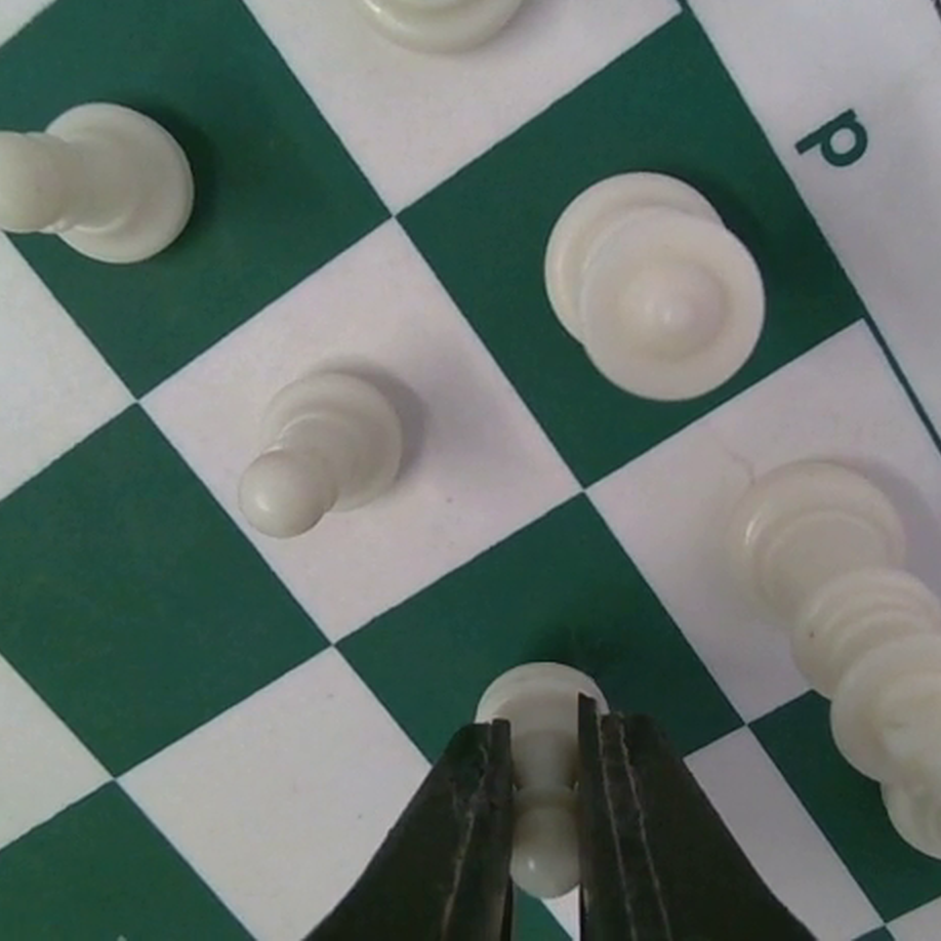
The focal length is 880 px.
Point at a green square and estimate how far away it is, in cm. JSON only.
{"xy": [107, 577], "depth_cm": 10.7}
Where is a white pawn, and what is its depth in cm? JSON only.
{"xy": [83, 181], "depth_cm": 8.1}
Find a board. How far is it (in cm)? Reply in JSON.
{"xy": [64, 714], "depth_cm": 11.3}
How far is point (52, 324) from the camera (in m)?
0.10
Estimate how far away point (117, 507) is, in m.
0.10
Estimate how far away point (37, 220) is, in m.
0.08
